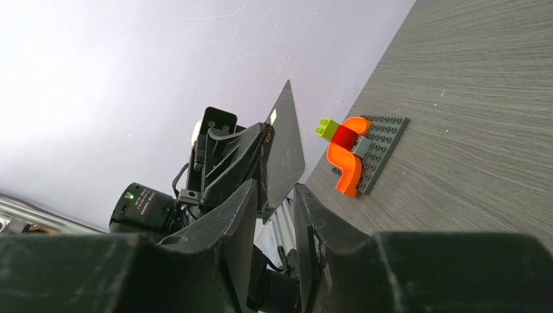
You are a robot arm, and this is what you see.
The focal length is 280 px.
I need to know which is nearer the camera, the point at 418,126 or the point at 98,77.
The point at 418,126
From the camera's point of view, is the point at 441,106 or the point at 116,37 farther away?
The point at 116,37
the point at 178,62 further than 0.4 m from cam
Yes
